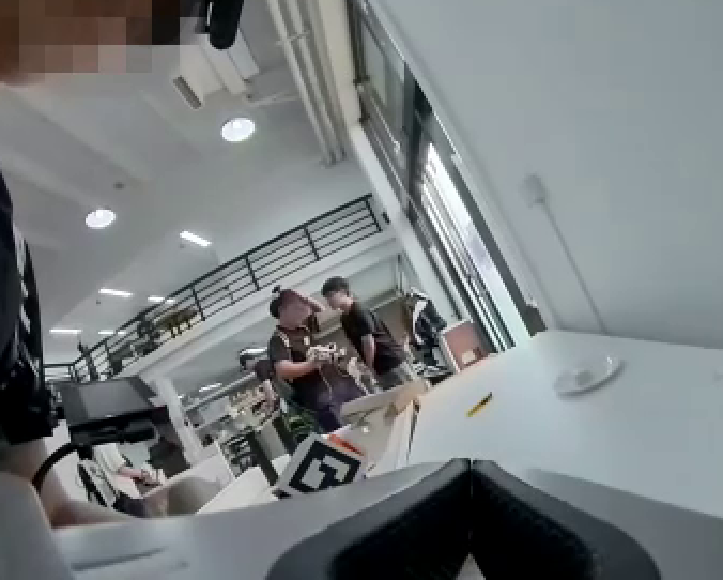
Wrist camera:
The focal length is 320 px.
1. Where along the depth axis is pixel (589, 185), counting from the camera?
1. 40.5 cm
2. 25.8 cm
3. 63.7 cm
3. 63.7 cm
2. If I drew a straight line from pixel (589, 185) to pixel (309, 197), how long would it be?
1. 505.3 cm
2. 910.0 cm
1. 505.3 cm
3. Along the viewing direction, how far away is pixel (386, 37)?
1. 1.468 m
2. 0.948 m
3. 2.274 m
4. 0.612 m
3. 2.274 m
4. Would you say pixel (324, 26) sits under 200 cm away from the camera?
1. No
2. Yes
1. No
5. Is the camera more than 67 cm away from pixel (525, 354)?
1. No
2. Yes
2. Yes
